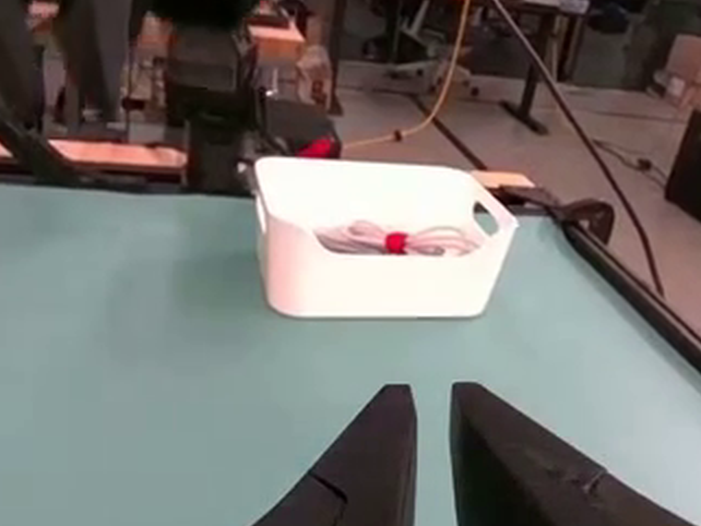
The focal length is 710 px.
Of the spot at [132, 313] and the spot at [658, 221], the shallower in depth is the spot at [132, 313].
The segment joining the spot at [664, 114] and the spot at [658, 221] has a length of 2.04 m.
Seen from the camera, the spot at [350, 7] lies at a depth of 4.72 m.
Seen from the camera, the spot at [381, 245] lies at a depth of 0.63 m.
